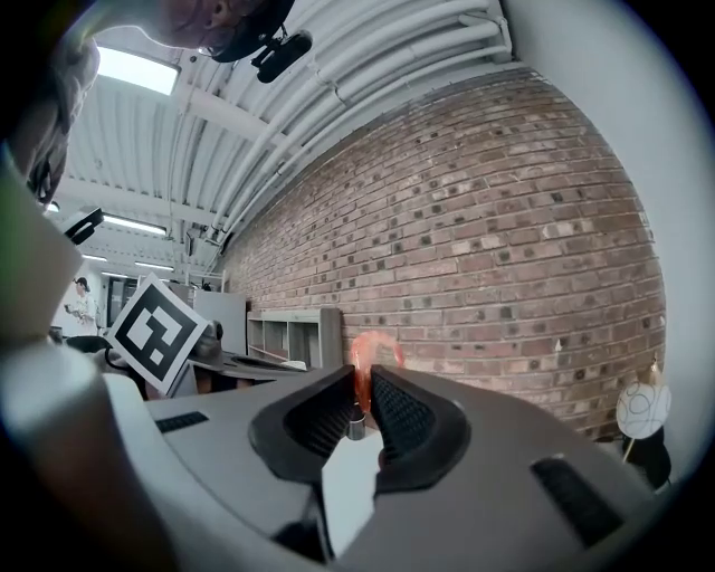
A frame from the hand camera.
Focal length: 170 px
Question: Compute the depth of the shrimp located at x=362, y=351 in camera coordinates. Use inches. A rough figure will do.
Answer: roughly 5 inches

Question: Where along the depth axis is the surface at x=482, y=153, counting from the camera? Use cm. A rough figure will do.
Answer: roughly 49 centimeters

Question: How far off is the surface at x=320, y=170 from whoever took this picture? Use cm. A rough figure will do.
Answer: roughly 111 centimeters

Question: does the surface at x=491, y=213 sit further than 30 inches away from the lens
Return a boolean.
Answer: false

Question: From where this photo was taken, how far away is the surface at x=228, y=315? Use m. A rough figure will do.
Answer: roughly 1.32 meters

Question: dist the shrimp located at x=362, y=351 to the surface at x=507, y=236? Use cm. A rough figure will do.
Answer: roughly 61 centimeters

